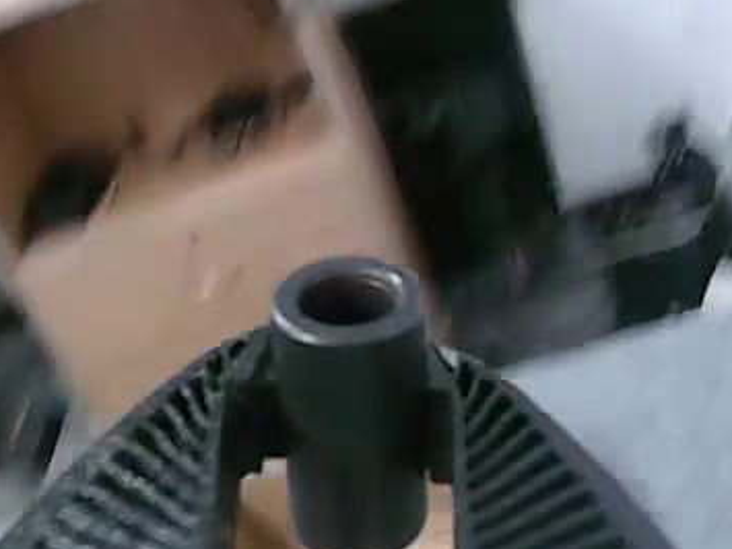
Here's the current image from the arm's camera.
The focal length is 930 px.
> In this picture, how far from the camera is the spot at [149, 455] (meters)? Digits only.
0.10
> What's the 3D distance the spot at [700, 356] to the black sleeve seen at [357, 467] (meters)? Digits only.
0.53
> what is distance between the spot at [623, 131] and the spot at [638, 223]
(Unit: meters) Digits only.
0.18
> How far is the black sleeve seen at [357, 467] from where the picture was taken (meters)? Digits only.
0.12
